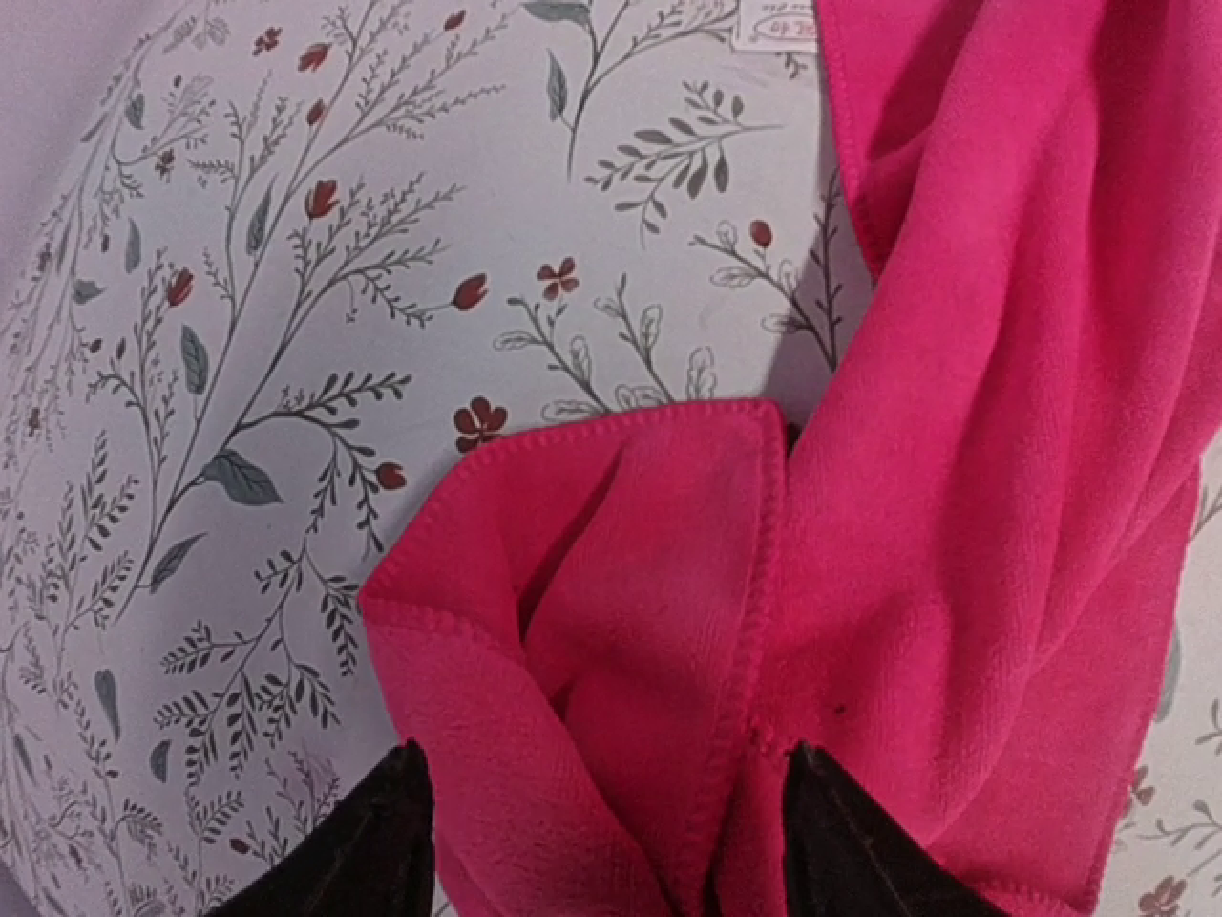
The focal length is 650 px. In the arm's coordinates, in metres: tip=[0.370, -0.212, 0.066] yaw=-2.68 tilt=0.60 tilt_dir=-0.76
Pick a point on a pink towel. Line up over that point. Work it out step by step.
Pink towel: pixel (634, 602)
Spot straight below the gripper: (645, 721)
Error right in the image ≈ -0.005 m
Error up in the image ≈ 0.024 m
Image right, in the arm's axes = (cos(yaw), sin(yaw)) = (cos(-2.68), sin(-2.68)) = (-0.895, -0.445)
Image up, in the arm's axes = (-sin(yaw), cos(yaw)) = (0.445, -0.895)
Move = error right × image right + error up × image up = -0.005 × (-0.895, -0.445) + 0.024 × (0.445, -0.895) = (0.015, -0.019) m
New position = tip + move = (0.370, -0.212) + (0.015, -0.019) = (0.385, -0.231) m
Length of the move = √(0.015² + (-0.019)²) = 0.024 m
Lined up already (within 0.02 m)? 0.024 ≥ 0.02, so no
